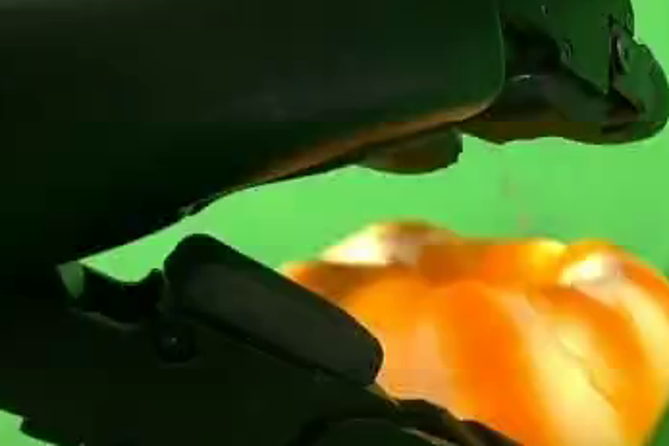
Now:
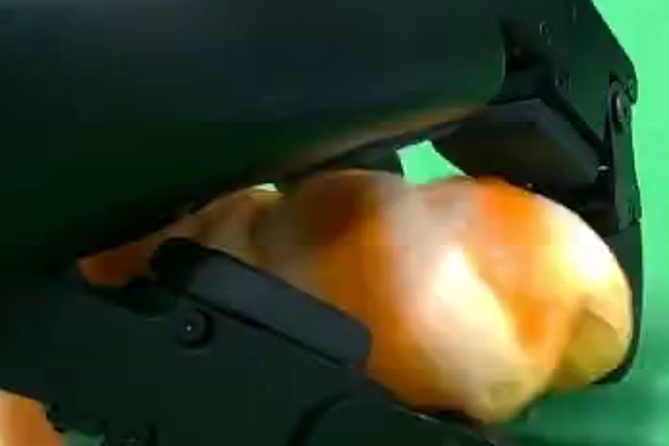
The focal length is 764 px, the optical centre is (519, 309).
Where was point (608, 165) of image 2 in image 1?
moved
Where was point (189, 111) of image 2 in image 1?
on the gripper
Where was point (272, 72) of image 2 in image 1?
on the gripper
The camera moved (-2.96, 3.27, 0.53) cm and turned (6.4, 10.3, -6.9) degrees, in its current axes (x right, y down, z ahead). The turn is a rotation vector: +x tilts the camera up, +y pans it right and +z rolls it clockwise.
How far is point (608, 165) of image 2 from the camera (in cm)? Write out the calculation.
In image 1: it moved, so can't triangulate
Depth: about 14.0 cm
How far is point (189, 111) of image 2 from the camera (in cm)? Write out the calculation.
In image 1: it moves with the camera, so can't triangulate
Depth: about 6.2 cm
